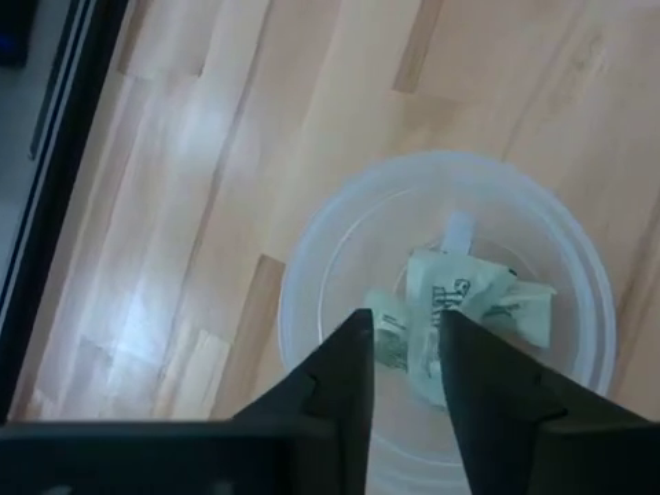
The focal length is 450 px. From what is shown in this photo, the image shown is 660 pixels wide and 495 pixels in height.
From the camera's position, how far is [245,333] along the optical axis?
239mm

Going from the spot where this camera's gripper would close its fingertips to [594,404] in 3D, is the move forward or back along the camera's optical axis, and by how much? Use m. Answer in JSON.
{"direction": "back", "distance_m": 0.049}

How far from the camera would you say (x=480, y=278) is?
0.508 feet

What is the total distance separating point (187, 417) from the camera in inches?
10.04

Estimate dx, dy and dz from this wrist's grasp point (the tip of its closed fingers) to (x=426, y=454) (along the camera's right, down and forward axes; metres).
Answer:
(0.021, 0.066, 0.073)

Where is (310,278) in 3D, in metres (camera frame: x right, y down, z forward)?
(-0.007, 0.011, 0.164)

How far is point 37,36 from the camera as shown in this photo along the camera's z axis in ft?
7.20

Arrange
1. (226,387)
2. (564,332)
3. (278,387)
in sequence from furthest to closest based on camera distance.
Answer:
(226,387), (564,332), (278,387)

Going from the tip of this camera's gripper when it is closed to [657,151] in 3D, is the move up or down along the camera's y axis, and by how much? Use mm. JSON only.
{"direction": "up", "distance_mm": 54}

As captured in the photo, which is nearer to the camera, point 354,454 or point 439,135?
point 354,454

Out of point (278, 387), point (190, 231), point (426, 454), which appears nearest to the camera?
point (278, 387)

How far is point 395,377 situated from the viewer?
7.43 inches

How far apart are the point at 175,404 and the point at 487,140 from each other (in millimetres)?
219

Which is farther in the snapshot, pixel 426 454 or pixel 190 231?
pixel 190 231

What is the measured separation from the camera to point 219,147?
26.3 cm

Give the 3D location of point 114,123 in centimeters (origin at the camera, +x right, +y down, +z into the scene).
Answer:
(-14.7, -8.6, 31.8)

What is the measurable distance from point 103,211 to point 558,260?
0.938 feet

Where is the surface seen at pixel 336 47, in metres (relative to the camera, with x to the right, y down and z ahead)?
(0.003, -0.102, 0.227)

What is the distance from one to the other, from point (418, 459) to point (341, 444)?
14.2 centimetres

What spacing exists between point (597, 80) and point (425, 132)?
7.0cm

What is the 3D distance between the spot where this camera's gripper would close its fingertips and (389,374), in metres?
0.09

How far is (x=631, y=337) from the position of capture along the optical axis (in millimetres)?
147

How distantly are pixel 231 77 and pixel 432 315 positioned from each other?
0.19 metres

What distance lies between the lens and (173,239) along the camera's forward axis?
276mm

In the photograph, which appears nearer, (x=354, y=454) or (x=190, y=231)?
(x=354, y=454)

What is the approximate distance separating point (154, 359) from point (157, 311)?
2.9cm

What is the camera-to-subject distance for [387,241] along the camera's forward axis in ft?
0.62
